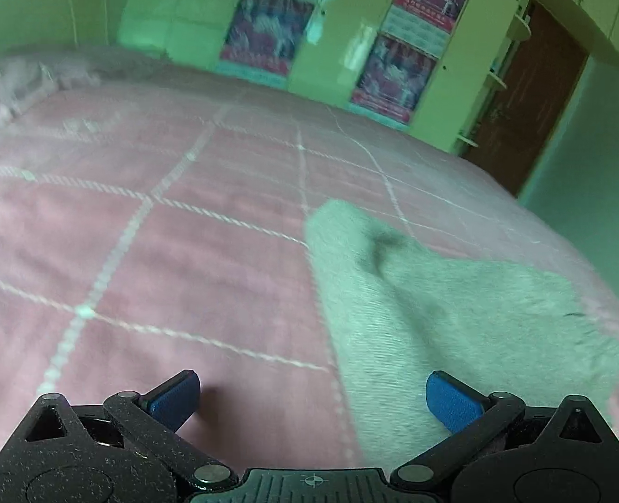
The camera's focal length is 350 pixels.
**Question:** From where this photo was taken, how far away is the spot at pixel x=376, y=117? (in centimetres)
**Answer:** ~193.8cm.

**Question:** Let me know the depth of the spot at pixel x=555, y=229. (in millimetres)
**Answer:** ~2449mm.

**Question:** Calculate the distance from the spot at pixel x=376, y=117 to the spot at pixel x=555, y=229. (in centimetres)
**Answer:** ~185.9cm.

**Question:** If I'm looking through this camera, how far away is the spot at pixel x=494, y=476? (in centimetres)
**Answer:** ~5.1cm.

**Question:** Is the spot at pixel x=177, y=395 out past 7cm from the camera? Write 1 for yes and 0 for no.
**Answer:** 1

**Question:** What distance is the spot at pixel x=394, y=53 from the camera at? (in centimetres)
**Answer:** ~172.9cm.

